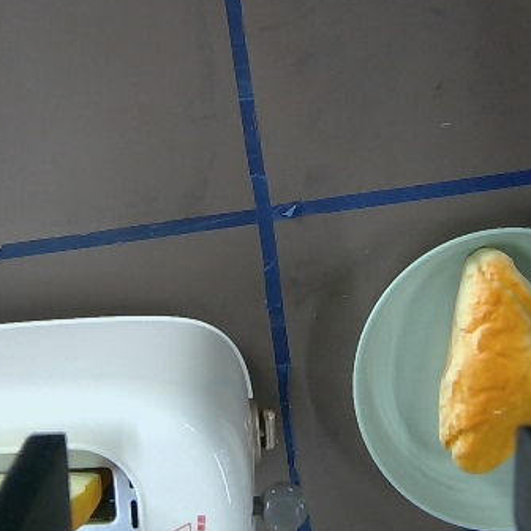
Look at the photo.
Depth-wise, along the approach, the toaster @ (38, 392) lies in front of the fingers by 187 mm.
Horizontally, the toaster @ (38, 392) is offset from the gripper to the left.
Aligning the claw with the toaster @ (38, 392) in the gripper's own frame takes 106 mm left and 61 mm down.
